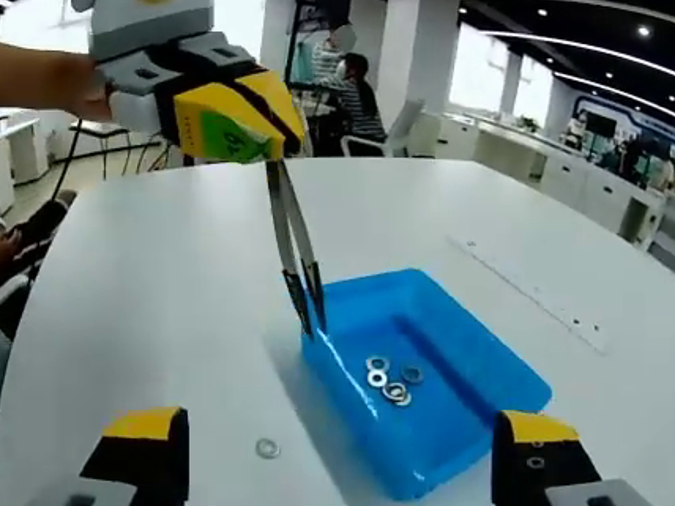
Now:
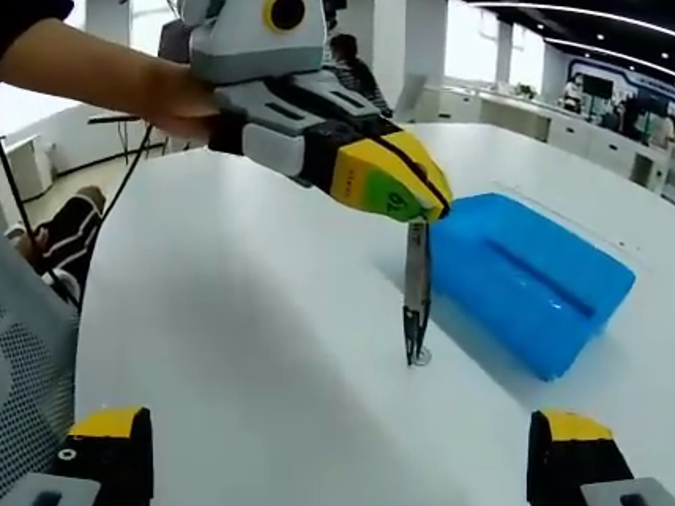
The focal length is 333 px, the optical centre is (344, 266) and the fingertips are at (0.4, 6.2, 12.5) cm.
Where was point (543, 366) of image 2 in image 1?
[395, 488]
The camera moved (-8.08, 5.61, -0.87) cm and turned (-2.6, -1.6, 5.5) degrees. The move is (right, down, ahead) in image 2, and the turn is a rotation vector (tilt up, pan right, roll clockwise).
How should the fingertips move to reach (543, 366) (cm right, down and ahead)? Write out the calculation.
Match in image 1: (395, 488)
Lens distortion: too large to triangulate
Depth by eye ≈ 17.8 cm
Right of the camera ≈ 12.7 cm
Down from the camera ≈ 6.4 cm
From the fingertips = (right, down, depth) - fingertips = (12.7, 6.4, 17.8) - (0.4, 6.2, 12.5) = (12.3, 0.2, 5.3) cm
Between the fingers? no
